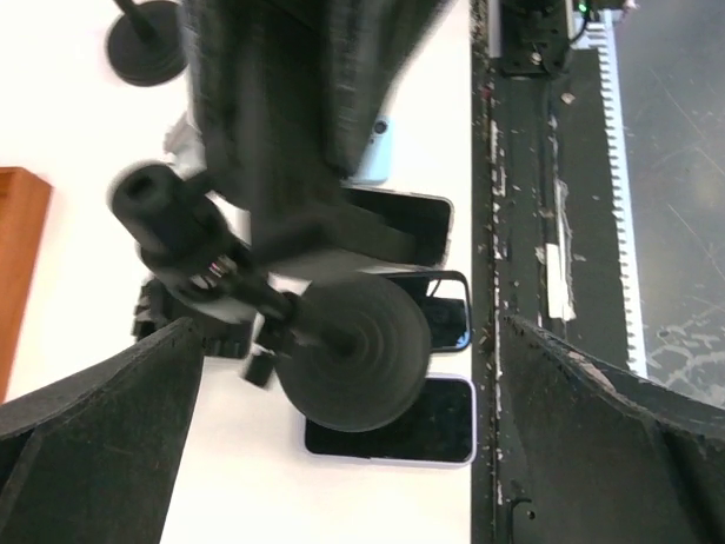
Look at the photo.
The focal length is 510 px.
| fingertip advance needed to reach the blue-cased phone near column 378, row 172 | 0.31 metres |
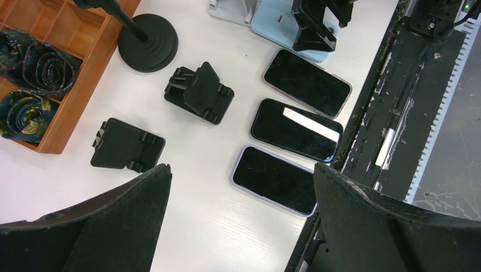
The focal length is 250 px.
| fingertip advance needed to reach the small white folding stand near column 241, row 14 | 0.38 metres |
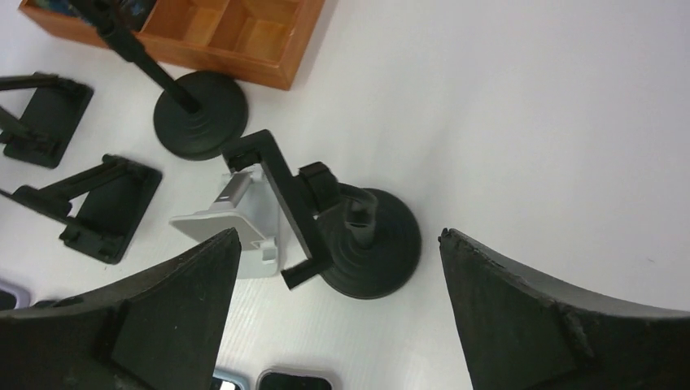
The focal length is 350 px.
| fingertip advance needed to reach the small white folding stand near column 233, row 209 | 0.09 metres |
